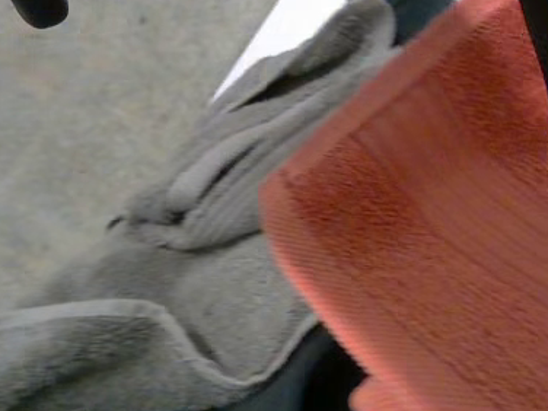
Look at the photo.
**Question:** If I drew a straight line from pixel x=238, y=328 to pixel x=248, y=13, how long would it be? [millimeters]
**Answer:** Approx. 404 mm.

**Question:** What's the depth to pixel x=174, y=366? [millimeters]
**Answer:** Approx. 241 mm.

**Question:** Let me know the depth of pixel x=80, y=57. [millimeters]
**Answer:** Approx. 525 mm.

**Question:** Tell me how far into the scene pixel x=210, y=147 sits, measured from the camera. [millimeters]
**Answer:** Approx. 301 mm.

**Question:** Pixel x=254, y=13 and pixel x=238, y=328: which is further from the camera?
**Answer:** Pixel x=254, y=13.

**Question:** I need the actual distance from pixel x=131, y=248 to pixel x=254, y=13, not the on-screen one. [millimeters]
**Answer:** Approx. 341 mm.

